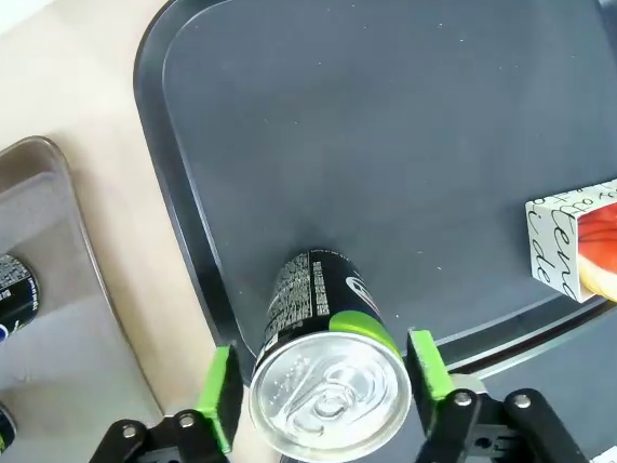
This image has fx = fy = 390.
Query: How far into the scene is the can at (x=309, y=298), counting from the camera? Tell me briefly.
Result: Looks like 14.6 cm.
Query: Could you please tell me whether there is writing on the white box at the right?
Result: Yes, there is black script writing.
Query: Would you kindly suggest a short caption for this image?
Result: Robot gripper reaching for a drink can
Query: What is the distance between the camera and pixel (x=141, y=414)? Tell me briefly.
Result: Roughly 24.1 cm from the viewpoint.
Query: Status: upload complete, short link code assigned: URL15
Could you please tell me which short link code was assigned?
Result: URL15
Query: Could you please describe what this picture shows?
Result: A gripper with green-padded fingers is positioned around a black and green drink can at the edge of a dark tray, with a patterned box on the right and more cans on a metal tray to the left.
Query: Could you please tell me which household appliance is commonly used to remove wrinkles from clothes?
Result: An iron
